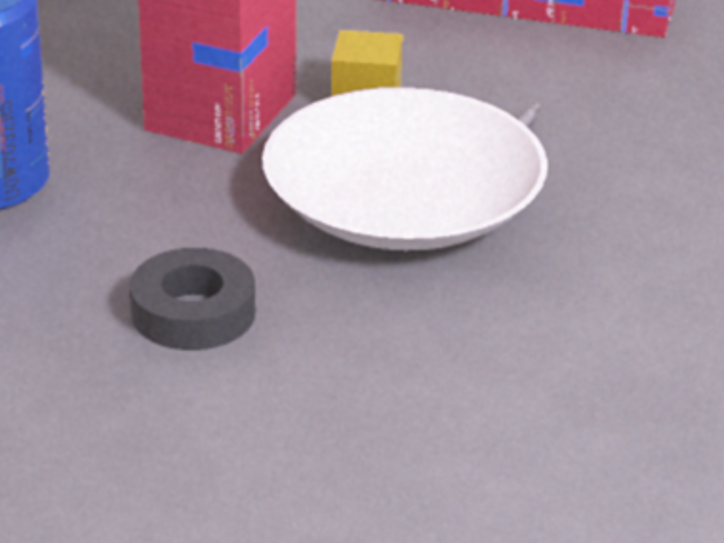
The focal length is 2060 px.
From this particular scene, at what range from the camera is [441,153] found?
1.180m

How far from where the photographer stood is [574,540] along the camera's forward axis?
929 millimetres

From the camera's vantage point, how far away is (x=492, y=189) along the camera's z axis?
1150 mm

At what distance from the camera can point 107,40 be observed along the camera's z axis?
1.300m

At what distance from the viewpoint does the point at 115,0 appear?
1345 mm

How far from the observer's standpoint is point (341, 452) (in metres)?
0.974
